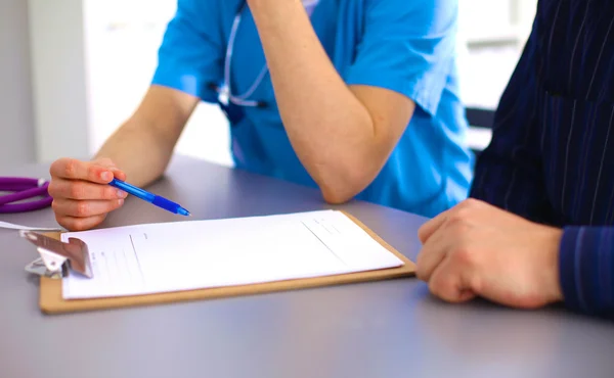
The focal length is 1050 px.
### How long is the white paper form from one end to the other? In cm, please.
about 28.6 cm

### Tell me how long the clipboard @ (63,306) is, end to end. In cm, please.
about 29.3 cm

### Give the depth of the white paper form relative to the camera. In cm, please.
about 90.0 cm

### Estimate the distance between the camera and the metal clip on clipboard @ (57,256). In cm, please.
about 84.8 cm

